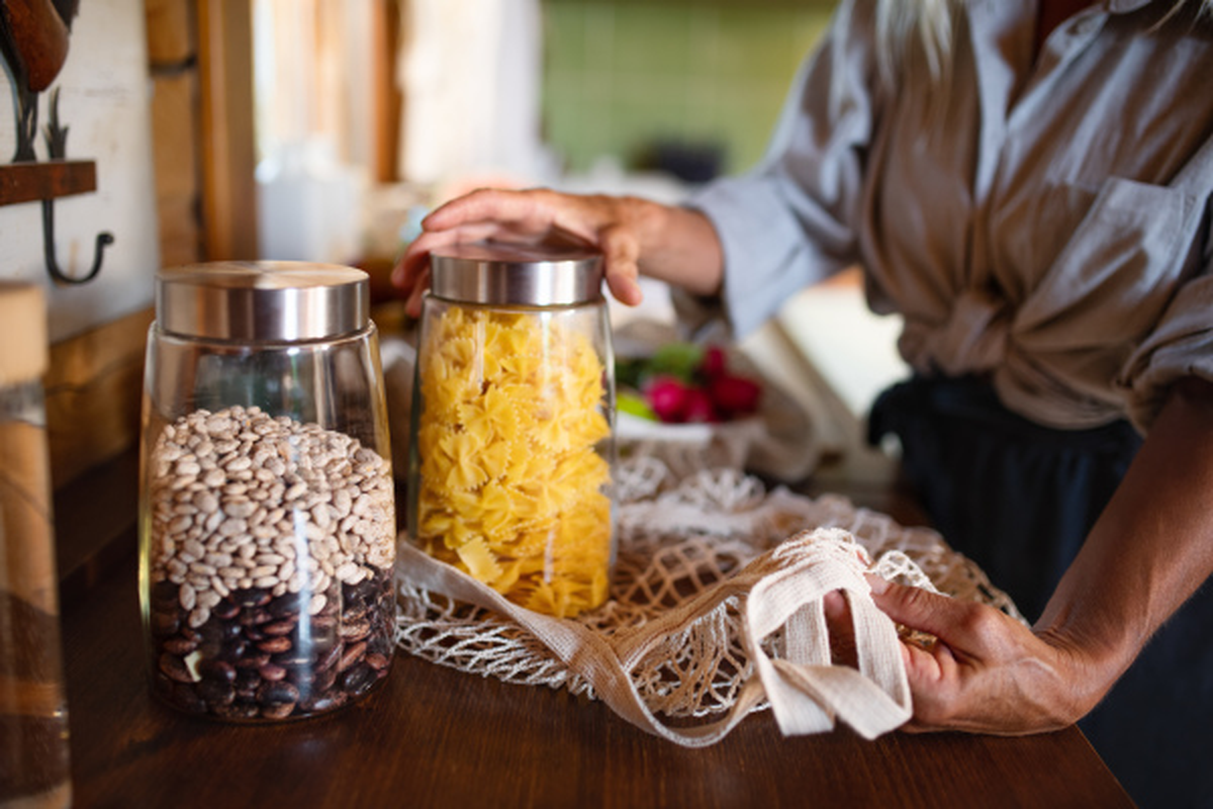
Q: What depth does the camera see the black wall hook near (49, 207) at, in cm? Round it.
A: 90 centimetres
Q: I need the width of the glass jar with beans near (265, 494). Give it in cm. Round it.
A: 12 centimetres
Q: From the image, estimate how long the glass jar with beans near (265, 494) really is. Give it in cm. Round it.
A: 22 centimetres
Q: How long is the silver lid on jar near (261, 300) at its longest point, in cm? Round it.
A: 10 centimetres
Q: Could you tell me whether the glass jar with pasta near (514, 423) would fit into a gap 5 centimetres wide? True or false?
A: false
Q: Set the gripper width for the black wall hook near (49, 207): how wide is it, in cm? Round it.
A: 4 centimetres
Q: Tell me the actual length of the glass jar with pasta near (514, 423). Give it in cm. Round it.
A: 20 centimetres
Q: Looking at this picture, how long is the black wall hook near (49, 207), in cm? Round it.
A: 12 centimetres
